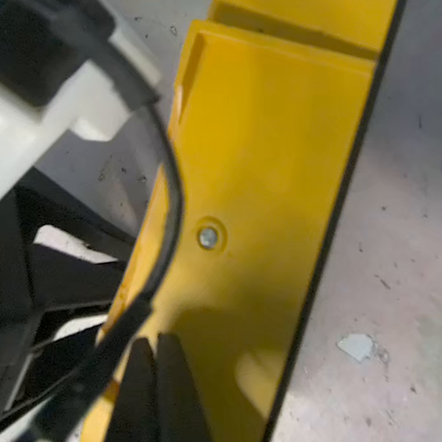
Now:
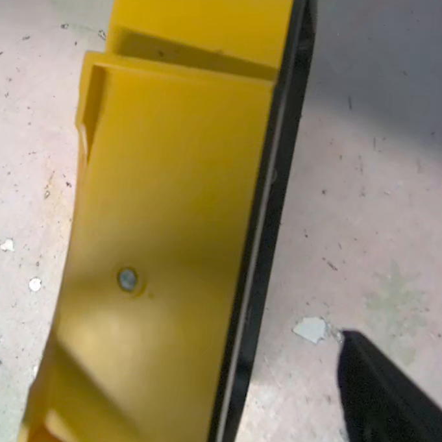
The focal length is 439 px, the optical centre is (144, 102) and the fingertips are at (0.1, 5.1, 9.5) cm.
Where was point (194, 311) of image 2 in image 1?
[273, 274]
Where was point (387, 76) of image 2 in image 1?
out of view
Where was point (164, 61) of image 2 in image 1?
[266, 34]
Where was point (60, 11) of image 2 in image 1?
[135, 4]
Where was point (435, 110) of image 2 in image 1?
out of view
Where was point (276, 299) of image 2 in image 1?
[323, 310]
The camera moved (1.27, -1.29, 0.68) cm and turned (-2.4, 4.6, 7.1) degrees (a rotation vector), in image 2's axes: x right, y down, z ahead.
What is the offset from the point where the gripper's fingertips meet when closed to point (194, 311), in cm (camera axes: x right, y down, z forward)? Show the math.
Match in image 1: (273, 274)
Lens distortion: small
With the camera's turn undone = (273, 274) rotated by (2.4, -4.6, -7.1) degrees = (252, 235)
Parallax in y = 235 − 311 = -76 px
Pixels from centre = 235 − 102 = 133 px
Depth = (focal length × move down − pixels from centre × move ahead) ÷ parallax = (439 × (-1.29) − 133 × 0.68) ÷ (-76) = (-566.31 − 90.44) ÷ (-76) = -656.75 ÷ (-76) = 8.6 cm
Right of the camera ≈ 1.0 cm
Down from the camera ≈ 3.8 cm
Offset = (right, down, depth) − fingertips = (1.0, 3.8, 8.6) − (0.1, 5.1, 9.5) = (0.9, -1.3, -0.9) cm
If I closed now, would that point be between the fingertips? maybe
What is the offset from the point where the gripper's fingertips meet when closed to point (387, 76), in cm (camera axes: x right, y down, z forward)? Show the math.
Match in image 1: out of view, so can't triangulate
Estimated depth ≈ 17.1 cm
Right of the camera = (x − centre x) × depth ÷ focal length = (387 − 144) × 17.1 ÷ 439 = 9.5 cm
Down from the camera = (y − centre y) × depth ÷ focal length = (76 − 102) × 17.1 ÷ 439 = -1.0 cm
Offset = (right, down, depth) − fingertips = (9.5, -1.0, 17.1) − (0.1, 5.1, 9.5) = (9.4, -6.1, 7.6) cm
If I closed now, would that point be between the fingertips? no
